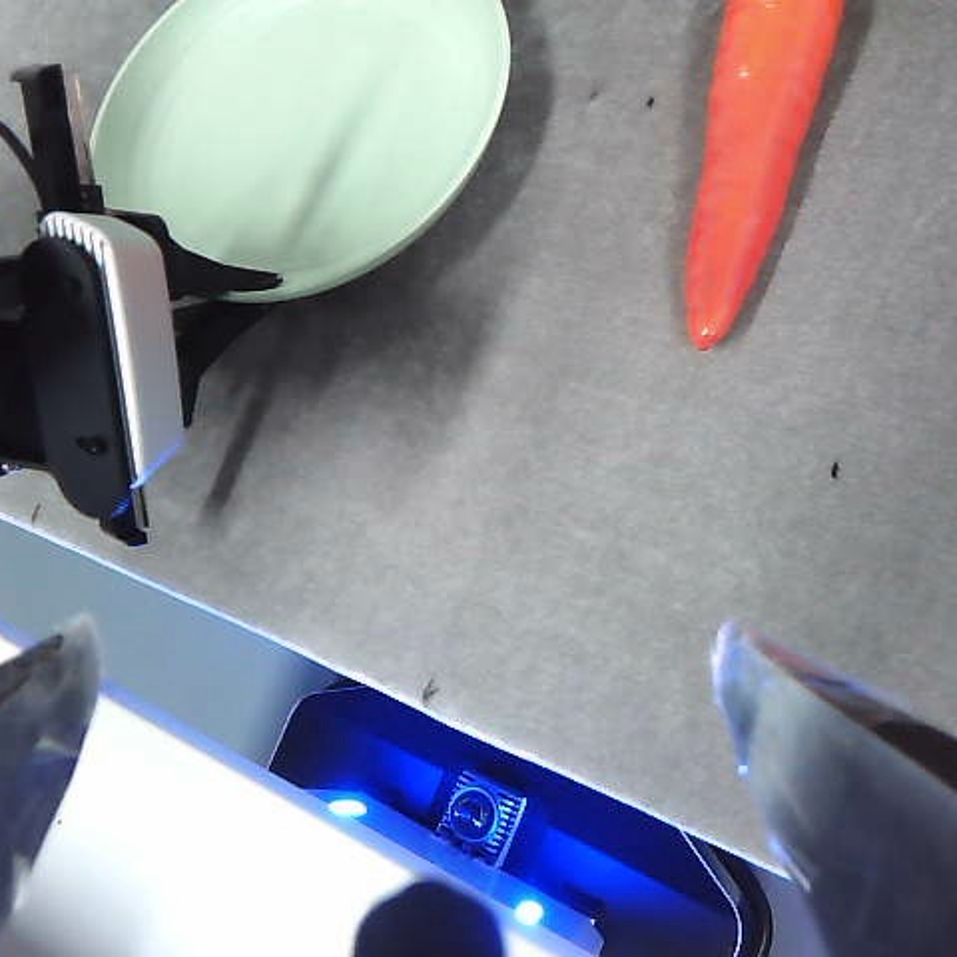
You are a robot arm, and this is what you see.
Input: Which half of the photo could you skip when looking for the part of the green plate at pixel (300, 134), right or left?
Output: right
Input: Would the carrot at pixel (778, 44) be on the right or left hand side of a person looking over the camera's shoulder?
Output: right
